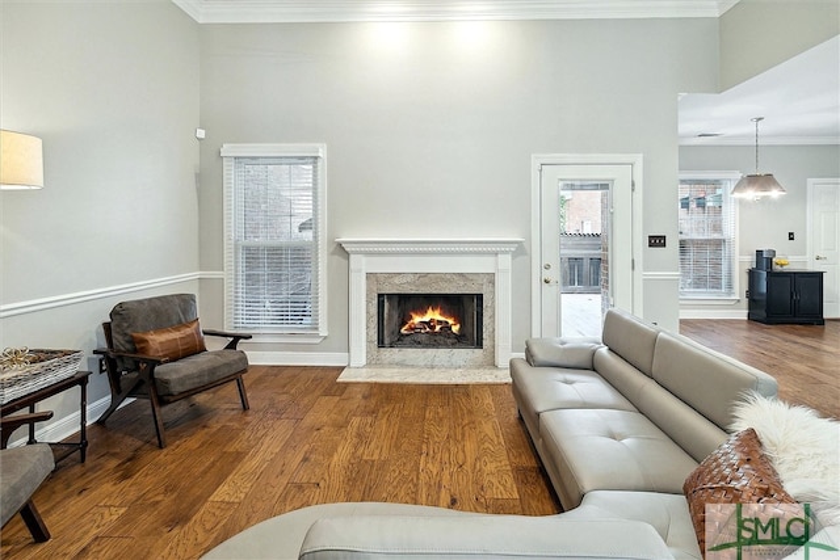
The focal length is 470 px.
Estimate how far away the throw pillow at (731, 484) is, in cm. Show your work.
Edges: (691, 519), (773, 467)
True size ≈ 25.5 cm
Size in pixels = √((773 − 691)² + (519 − 467)²) = 97 px
Depth = focal length × true size / size in pixels = 470 × 25.5 / 97 = 123.6 cm
